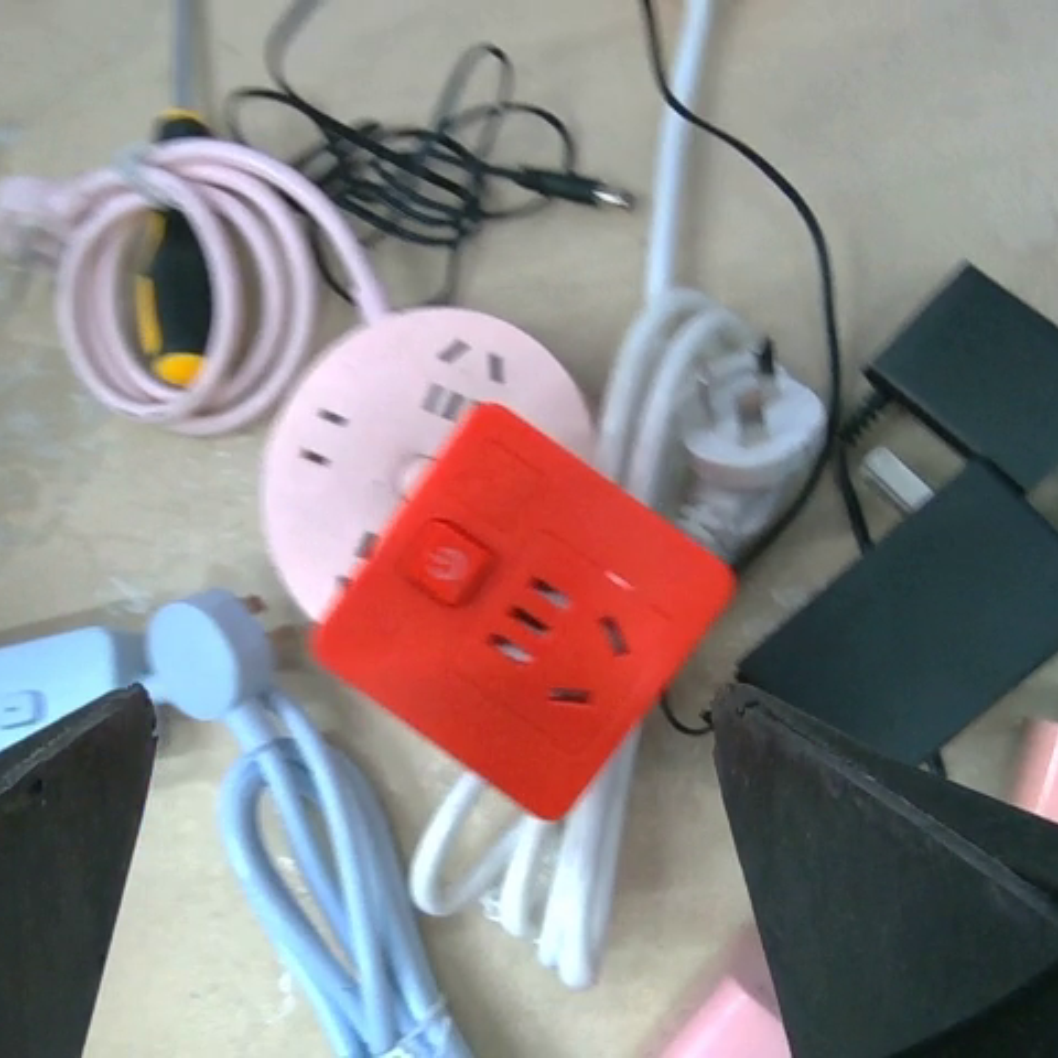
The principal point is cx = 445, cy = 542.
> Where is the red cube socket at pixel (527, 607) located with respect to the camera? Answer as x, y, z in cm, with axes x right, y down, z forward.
[1.5, 1.2, 17.4]
